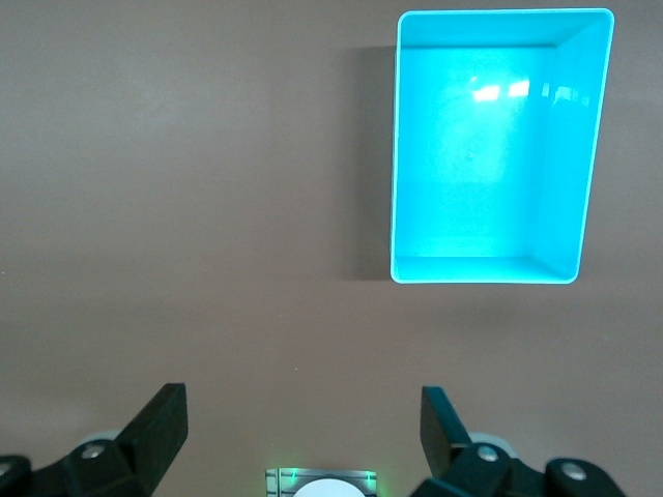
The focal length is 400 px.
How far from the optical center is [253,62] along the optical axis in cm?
55.8

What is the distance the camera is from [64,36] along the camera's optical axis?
1.823 ft

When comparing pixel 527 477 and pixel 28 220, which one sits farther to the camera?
pixel 28 220

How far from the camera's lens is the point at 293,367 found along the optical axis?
662mm

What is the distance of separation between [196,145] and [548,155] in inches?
20.00

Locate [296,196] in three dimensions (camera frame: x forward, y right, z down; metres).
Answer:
(0.598, -0.055, -0.080)

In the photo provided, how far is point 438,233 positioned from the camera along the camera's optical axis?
60.6 centimetres

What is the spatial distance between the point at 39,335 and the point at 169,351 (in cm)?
21.9

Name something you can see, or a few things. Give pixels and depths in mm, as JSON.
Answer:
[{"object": "turquoise bin", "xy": [486, 156], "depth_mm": 578}]

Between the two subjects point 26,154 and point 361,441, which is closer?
point 26,154

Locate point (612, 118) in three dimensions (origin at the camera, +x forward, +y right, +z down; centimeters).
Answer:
(56.1, 39.4, -18.6)

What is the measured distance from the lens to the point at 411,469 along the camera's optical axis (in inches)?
27.63

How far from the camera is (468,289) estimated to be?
24.55 inches

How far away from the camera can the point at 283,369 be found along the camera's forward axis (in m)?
0.66

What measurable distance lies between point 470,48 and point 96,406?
826 mm

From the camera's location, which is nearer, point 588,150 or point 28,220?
point 588,150

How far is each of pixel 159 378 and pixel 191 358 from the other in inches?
2.75

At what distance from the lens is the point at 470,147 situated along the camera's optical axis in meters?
0.57
